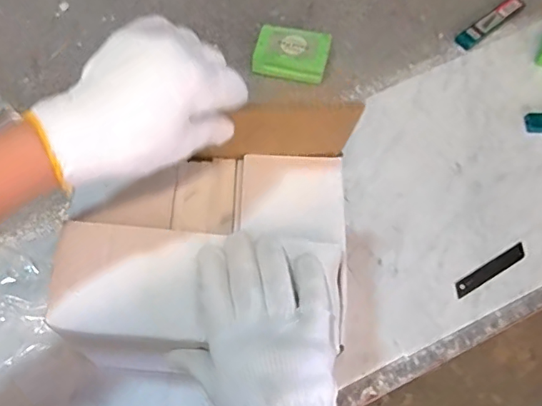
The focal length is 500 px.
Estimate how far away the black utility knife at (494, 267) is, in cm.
55.9
